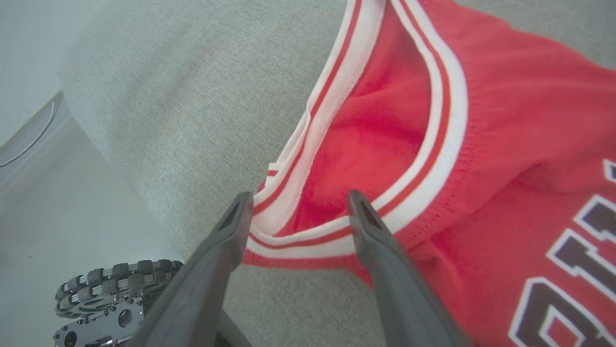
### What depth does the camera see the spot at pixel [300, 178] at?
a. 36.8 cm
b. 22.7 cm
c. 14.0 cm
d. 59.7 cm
c

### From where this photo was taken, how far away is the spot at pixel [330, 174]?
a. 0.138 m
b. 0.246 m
a

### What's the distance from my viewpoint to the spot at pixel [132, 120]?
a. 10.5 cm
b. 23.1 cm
b

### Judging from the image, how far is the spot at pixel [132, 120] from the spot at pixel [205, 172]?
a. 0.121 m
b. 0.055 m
a

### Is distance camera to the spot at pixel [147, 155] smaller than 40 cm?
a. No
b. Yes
b

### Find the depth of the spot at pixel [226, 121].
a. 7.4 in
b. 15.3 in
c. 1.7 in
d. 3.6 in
a

